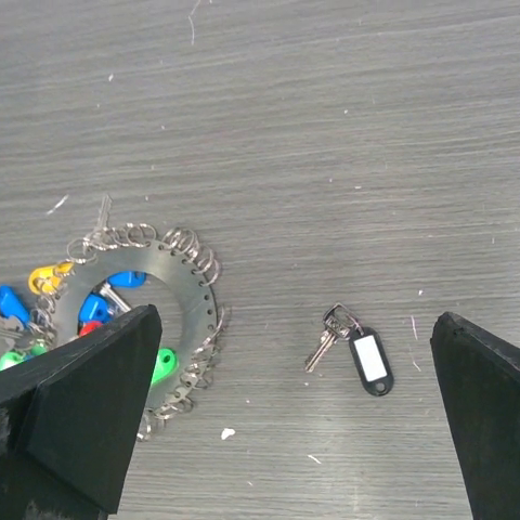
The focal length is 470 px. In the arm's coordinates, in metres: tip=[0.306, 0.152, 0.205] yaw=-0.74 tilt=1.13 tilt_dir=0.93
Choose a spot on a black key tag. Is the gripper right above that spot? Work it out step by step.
Black key tag: pixel (367, 351)
Where the gripper would land: (351, 356)
Error right in the image ≈ 0.011 m
Error up in the image ≈ 0.003 m
Image right, in the arm's axes = (cos(yaw), sin(yaw)) = (cos(-0.74), sin(-0.74)) = (0.738, -0.674)
Image up, in the arm's axes = (-sin(yaw), cos(yaw)) = (0.674, 0.738)
Move = error right * image right + error up * image up = 0.011 * (0.738, -0.674) + 0.003 * (0.674, 0.738) = (0.010, -0.005) m
Target = tip + move = (0.306, 0.152) + (0.010, -0.005) = (0.316, 0.147) m
Distance to move = sqrt(0.010^2 + (-0.005)^2) = 0.011 m
Lined up (within 0.02 m)? 0.011 < 0.02, so yes
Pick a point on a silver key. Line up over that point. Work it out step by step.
Silver key: pixel (338, 319)
Where the gripper would land: (351, 356)
Error right in the image ≈ -0.009 m
Error up in the image ≈ 0.027 m
Image right, in the arm's axes = (cos(yaw), sin(yaw)) = (cos(-0.74), sin(-0.74)) = (0.738, -0.674)
Image up, in the arm's axes = (-sin(yaw), cos(yaw)) = (0.674, 0.738)
Move = error right * image right + error up * image up = -0.009 * (0.738, -0.674) + 0.027 * (0.674, 0.738) = (0.012, 0.026) m
Target = tip + move = (0.306, 0.152) + (0.012, 0.026) = (0.318, 0.178) m
Distance to move = sqrt(0.012^2 + 0.026^2) = 0.029 m
Already lined up (within 0.02 m)? 0.029 >= 0.02, so no
